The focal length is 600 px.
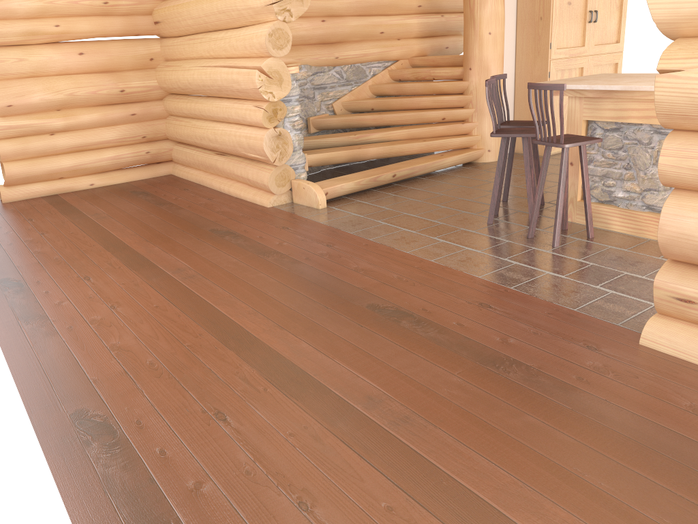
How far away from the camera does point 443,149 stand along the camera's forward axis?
8305mm

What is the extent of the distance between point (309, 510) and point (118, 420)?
1.23 m

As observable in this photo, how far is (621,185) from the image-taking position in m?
5.29

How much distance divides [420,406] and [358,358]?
1.96 feet

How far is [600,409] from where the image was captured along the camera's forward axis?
288 centimetres

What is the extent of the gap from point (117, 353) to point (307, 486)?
181 cm

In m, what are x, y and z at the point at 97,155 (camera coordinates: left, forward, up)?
(3.59, 8.61, 1.52)

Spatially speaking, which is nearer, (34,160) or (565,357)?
(565,357)

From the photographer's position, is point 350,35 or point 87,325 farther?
point 350,35

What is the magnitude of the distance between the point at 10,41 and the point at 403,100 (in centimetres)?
519

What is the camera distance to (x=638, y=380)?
3.09 meters

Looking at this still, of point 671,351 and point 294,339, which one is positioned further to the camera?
point 294,339

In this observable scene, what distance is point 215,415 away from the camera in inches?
120

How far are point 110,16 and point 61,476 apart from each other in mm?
7412

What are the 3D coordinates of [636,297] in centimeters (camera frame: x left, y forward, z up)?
(-192, 403, -23)

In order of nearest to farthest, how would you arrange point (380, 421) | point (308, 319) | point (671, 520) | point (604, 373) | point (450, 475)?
point (671, 520) → point (450, 475) → point (380, 421) → point (604, 373) → point (308, 319)

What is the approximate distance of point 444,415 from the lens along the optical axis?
291 cm

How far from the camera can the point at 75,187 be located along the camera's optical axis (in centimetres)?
852

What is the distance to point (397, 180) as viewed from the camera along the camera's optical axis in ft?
25.0

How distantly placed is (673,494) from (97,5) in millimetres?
8568

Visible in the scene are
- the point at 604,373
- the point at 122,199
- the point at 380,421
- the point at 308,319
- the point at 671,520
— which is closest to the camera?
the point at 671,520

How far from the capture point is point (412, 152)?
26.5 feet

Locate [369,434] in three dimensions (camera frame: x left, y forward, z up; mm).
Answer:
(-93, 2808, -803)
